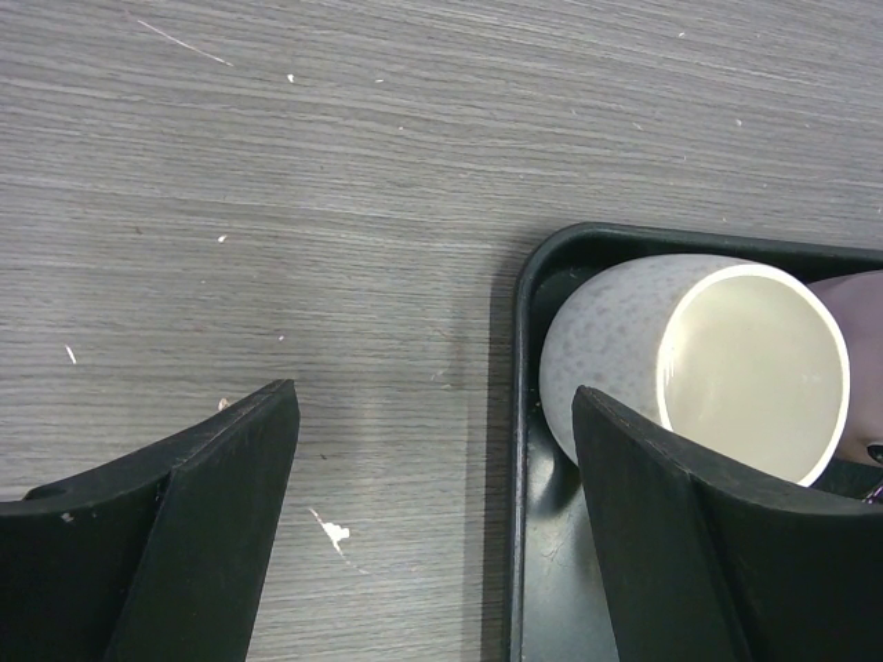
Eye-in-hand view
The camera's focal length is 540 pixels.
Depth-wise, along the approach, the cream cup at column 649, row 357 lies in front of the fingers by 1.6 cm.
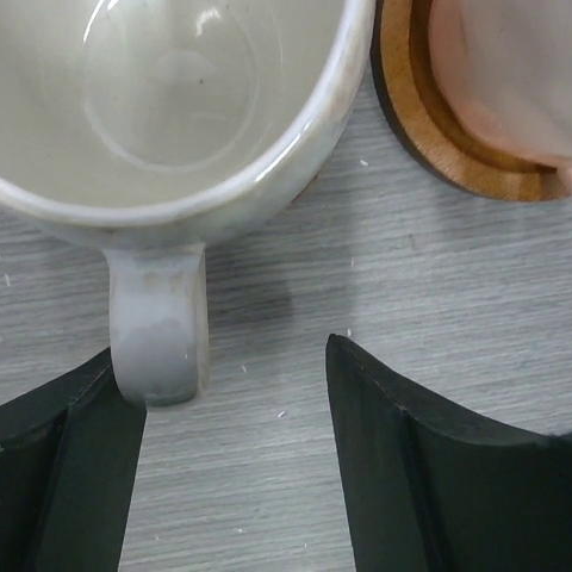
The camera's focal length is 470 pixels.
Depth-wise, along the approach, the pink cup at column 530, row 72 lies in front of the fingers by 1.7 cm.
